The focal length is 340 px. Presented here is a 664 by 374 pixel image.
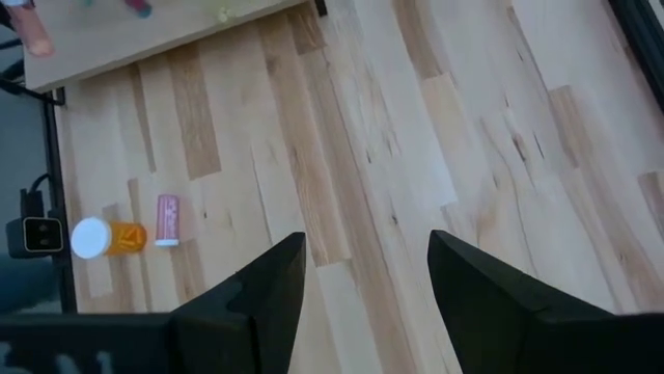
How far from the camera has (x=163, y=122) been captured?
44.7 centimetres

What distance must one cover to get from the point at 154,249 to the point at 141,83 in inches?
9.05

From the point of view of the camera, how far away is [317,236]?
39.2 cm

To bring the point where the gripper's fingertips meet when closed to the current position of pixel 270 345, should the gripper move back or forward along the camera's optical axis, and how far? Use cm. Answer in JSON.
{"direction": "back", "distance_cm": 3.8}

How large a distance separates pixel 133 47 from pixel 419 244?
1.392 feet

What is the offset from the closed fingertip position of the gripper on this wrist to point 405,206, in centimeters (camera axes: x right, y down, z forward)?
(6.7, 0.0, 27.1)

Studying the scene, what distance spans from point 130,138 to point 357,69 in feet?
1.044

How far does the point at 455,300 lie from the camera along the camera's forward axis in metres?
0.083

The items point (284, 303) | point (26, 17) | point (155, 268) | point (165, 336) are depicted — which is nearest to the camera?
point (165, 336)

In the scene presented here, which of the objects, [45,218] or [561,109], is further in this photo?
[45,218]

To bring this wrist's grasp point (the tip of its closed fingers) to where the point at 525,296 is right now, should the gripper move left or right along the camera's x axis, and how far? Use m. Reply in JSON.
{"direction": "right", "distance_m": 0.025}

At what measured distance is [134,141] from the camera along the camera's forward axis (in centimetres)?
45.1

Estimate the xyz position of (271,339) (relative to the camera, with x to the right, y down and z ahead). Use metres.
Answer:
(-0.014, 0.032, 0.071)

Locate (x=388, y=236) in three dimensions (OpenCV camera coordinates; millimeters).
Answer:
(58, 52, 379)

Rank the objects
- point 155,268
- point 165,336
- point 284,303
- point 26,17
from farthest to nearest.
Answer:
point 155,268 → point 26,17 → point 284,303 → point 165,336

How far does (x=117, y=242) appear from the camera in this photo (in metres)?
0.384

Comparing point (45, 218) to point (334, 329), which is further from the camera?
point (45, 218)

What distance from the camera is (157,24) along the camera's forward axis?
0.417 metres

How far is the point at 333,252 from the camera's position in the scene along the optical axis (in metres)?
0.386

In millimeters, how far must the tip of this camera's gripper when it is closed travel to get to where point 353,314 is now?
289

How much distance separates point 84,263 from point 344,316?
0.349 metres

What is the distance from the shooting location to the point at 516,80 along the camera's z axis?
38.1cm

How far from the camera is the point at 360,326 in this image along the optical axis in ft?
1.211

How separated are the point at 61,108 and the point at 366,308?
0.507m

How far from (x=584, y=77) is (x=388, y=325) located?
13.75 inches

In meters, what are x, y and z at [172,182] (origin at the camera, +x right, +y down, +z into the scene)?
(-0.212, -0.010, 0.433)

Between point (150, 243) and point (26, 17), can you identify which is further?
point (150, 243)
